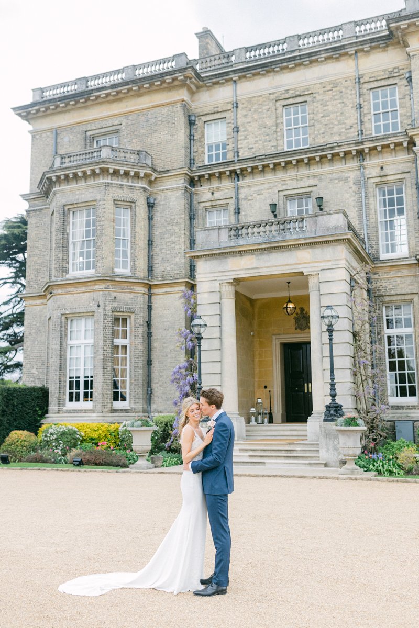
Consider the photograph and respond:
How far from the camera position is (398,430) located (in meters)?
19.5

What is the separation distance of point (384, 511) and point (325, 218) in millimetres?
10173

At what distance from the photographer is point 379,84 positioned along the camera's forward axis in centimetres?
2169

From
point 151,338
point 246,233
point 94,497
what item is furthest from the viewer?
point 151,338

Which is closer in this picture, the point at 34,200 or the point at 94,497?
the point at 94,497

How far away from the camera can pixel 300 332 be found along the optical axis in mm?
22516

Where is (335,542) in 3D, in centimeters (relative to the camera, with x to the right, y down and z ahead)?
(152, 277, 734)

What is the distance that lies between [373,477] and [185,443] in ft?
30.6

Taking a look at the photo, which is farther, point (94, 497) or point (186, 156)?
point (186, 156)

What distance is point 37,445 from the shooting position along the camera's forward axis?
65.3 ft

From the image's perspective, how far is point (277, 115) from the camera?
23.1 meters

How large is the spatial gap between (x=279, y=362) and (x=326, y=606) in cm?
1779

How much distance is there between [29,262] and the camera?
25.2m

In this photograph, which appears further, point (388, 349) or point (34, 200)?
point (34, 200)

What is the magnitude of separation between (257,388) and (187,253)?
258 inches

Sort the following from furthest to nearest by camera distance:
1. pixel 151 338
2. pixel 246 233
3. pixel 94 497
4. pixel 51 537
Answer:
1. pixel 151 338
2. pixel 246 233
3. pixel 94 497
4. pixel 51 537

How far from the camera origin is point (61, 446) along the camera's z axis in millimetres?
19500

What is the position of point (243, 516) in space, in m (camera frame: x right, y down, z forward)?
(0.51, 3.06, 9.16)

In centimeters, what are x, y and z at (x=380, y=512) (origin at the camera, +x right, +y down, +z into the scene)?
(264, 307, 940)

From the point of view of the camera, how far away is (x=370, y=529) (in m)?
8.15

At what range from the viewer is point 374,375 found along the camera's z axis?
771 inches

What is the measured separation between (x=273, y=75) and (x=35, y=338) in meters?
13.9

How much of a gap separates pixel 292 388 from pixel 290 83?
37.7 ft
